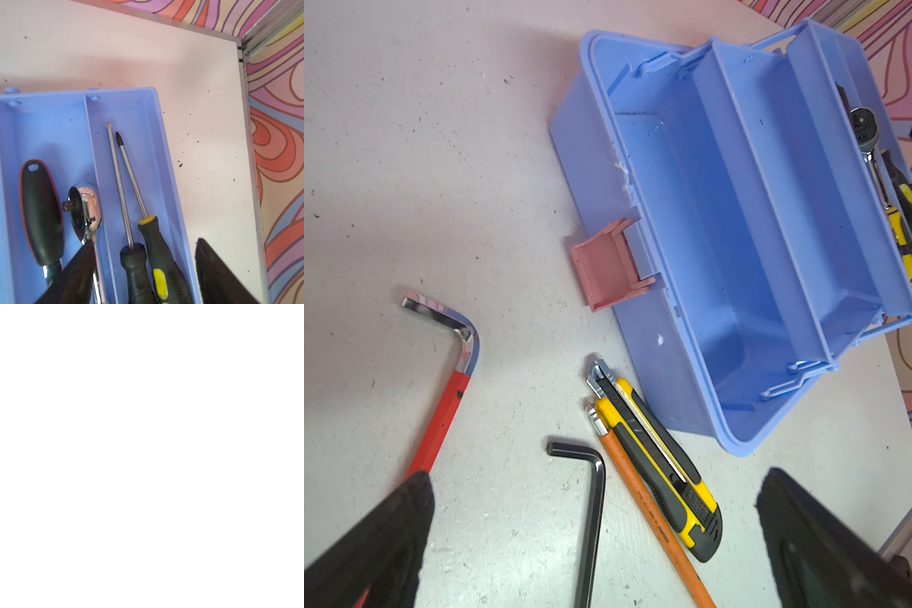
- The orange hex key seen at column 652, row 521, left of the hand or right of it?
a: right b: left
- a: right
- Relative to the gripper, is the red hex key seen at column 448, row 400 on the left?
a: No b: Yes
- b: Yes
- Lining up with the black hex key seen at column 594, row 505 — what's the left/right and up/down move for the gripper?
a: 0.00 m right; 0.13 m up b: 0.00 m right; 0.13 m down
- b: 0.00 m right; 0.13 m down
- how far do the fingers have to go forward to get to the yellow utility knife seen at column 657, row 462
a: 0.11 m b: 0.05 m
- a: 0.11 m
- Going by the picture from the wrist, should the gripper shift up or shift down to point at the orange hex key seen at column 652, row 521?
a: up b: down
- b: down
